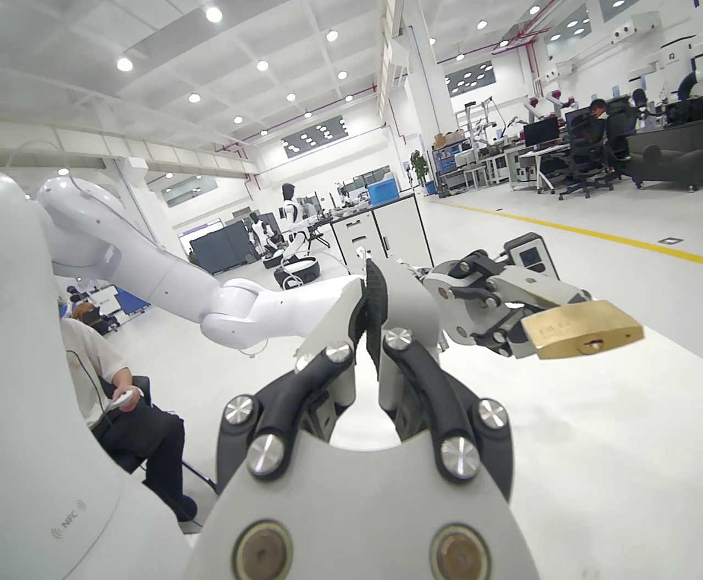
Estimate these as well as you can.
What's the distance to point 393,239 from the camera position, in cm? Depth: 252.3 cm.
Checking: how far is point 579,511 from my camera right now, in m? It's 0.240 m away.
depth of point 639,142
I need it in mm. Somewhere near 2951 mm.
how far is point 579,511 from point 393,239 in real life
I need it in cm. Roughly 236.3 cm.
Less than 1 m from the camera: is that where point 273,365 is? Nope.
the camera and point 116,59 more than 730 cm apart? Nope.
